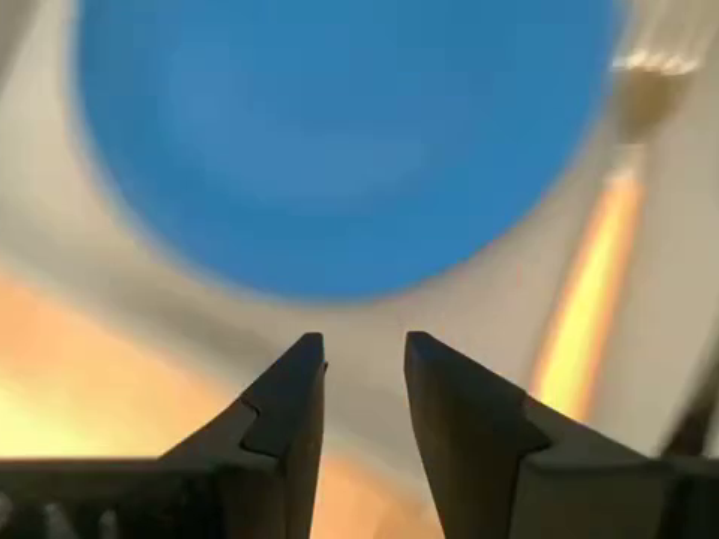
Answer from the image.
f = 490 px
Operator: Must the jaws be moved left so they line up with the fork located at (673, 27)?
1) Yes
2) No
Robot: 2) No
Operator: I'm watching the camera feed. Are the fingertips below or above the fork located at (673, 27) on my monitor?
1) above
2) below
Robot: 2) below
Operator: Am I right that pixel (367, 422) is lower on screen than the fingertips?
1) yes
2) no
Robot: 1) yes
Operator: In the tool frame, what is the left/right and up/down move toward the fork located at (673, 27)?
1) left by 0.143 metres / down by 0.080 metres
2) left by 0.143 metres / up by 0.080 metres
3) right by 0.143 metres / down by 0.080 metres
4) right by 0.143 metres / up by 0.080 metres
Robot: 4) right by 0.143 metres / up by 0.080 metres
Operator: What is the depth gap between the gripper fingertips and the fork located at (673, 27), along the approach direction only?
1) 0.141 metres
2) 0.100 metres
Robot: 1) 0.141 metres
